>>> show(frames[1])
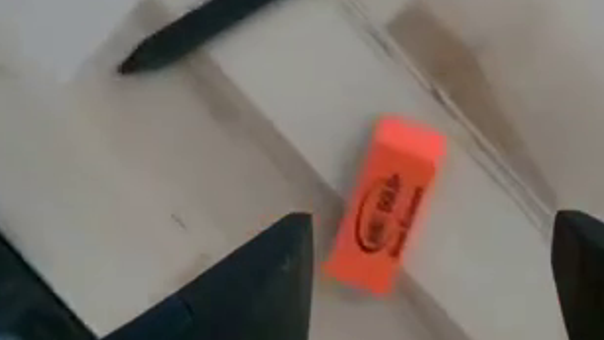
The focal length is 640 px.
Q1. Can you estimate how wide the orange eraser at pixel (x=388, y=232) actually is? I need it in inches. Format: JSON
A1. {"estimate_in": 0.8}

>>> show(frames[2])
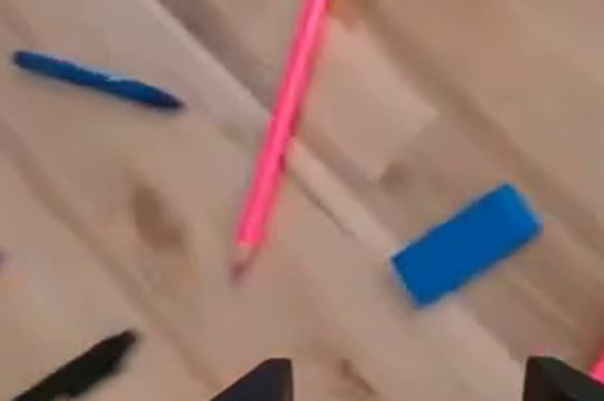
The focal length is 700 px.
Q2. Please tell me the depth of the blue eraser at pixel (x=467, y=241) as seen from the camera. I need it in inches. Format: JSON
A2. {"estimate_in": 9.4}

